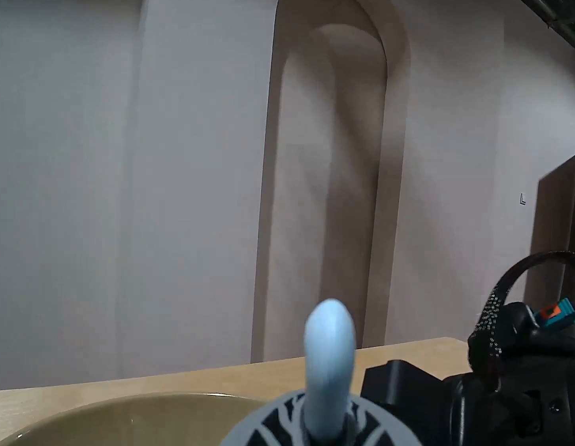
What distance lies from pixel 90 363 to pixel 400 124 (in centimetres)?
184.2

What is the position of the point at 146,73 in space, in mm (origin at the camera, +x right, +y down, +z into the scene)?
(-494, -527, 1392)

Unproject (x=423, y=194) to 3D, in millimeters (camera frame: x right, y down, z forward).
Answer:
(746, -177, 2098)

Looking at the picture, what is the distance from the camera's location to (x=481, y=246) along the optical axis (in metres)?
2.39

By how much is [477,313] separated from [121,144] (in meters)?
2.30

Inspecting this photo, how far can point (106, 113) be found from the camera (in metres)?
1.47

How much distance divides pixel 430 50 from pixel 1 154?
204.7 centimetres

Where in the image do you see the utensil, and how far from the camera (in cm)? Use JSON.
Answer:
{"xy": [329, 379], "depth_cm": 8.4}

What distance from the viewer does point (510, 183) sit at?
295.6cm

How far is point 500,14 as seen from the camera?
2381mm

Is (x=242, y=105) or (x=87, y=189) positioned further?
(x=242, y=105)

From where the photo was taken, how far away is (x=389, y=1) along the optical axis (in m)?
1.93

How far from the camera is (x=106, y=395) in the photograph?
43.8cm

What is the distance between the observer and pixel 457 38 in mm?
2188

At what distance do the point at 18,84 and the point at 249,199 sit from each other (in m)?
0.93

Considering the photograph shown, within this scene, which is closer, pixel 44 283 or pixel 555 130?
pixel 44 283

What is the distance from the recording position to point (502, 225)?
2930mm

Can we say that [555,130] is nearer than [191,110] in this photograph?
No
